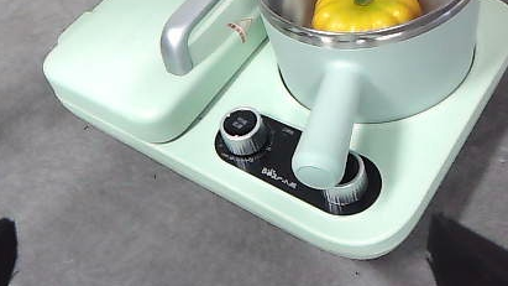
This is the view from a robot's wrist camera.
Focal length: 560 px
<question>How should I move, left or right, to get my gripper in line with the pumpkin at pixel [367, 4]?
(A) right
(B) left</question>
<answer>(A) right</answer>
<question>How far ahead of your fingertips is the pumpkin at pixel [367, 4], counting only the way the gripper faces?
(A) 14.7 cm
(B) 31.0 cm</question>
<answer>(B) 31.0 cm</answer>
